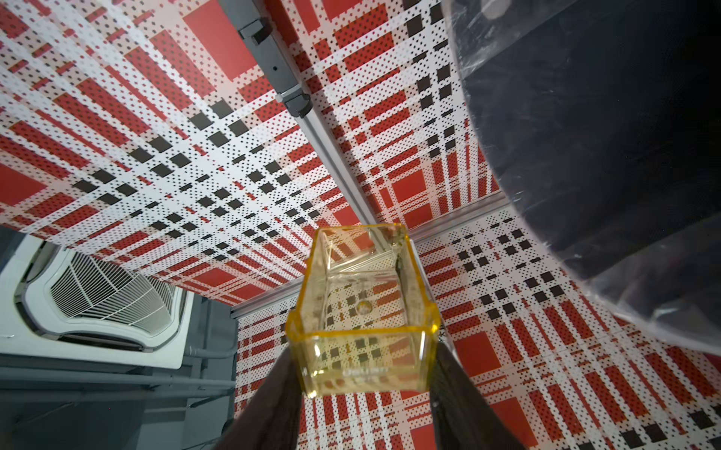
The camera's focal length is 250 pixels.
Q: Of the surface at (x=236, y=197) and the surface at (x=468, y=231), which is a longer way from the camera?
A: the surface at (x=468, y=231)
Q: Quick one: depth of the surface at (x=212, y=229)?
A: approximately 50.6 cm
Q: Answer this for the image: the surface at (x=507, y=149) closer to the camera than the surface at (x=210, y=53)? Return a boolean.
A: true
Q: depth from camera for the surface at (x=602, y=18)
A: approximately 17.2 cm
Q: Judging from the image, how far is the surface at (x=507, y=149) from the surface at (x=468, y=231)?
A: approximately 48.3 cm
